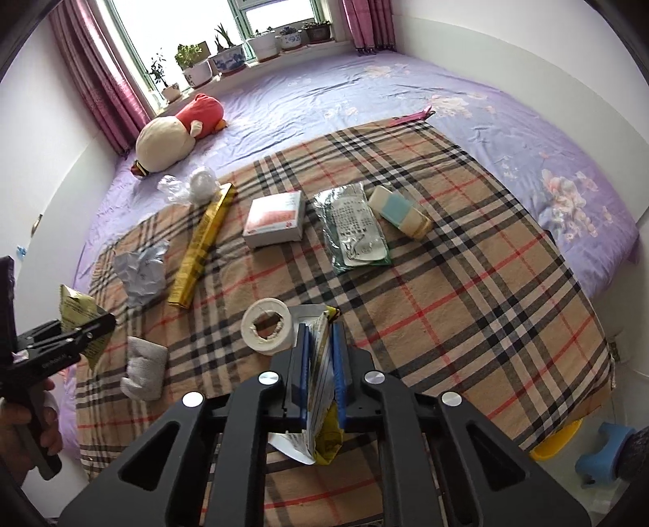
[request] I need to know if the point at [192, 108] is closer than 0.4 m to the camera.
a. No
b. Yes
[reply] a
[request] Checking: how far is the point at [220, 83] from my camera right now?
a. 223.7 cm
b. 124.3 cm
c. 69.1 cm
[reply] b
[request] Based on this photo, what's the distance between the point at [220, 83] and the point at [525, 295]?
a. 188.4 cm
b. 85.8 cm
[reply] a
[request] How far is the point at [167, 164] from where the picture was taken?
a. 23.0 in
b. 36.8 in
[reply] b
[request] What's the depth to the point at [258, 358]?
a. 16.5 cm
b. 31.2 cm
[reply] a
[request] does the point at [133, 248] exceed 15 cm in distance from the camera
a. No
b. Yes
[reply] b
